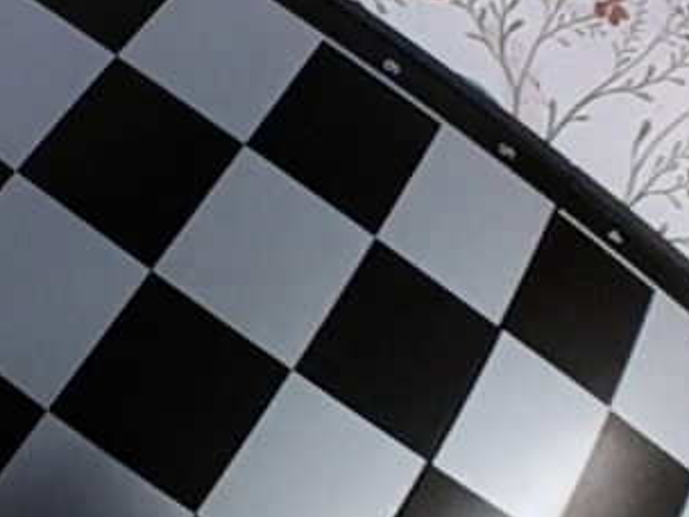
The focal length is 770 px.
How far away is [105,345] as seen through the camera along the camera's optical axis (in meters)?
0.131

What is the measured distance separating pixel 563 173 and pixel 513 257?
0.086ft

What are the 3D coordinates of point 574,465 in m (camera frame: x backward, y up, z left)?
(-0.155, -0.043, -0.049)

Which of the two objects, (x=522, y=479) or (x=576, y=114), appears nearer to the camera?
(x=522, y=479)

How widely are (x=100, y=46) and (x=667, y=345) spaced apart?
14.1cm

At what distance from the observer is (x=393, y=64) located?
0.543 feet

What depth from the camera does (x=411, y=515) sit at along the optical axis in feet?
0.463

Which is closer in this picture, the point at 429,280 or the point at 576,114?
the point at 429,280

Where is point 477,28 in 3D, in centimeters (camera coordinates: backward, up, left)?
(-19.7, 6.0, -3.6)

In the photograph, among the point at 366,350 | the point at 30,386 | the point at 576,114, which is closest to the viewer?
the point at 30,386

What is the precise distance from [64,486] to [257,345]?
43mm

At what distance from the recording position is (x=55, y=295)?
13.0 cm

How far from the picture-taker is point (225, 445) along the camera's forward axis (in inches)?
5.24

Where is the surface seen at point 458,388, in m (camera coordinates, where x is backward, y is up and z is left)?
(-0.151, -0.026, -0.023)

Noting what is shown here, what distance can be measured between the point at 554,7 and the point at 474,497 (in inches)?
5.36

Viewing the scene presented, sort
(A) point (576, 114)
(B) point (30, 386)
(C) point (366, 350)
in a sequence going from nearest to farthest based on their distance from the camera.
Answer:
1. (B) point (30, 386)
2. (C) point (366, 350)
3. (A) point (576, 114)

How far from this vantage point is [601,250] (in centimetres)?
17.1

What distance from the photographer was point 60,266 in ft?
0.431

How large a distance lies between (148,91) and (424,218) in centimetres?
6.1

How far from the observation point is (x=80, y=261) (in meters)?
0.133

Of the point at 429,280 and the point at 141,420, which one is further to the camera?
the point at 429,280

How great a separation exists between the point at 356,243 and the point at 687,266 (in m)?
0.088

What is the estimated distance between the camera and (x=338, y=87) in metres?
0.159
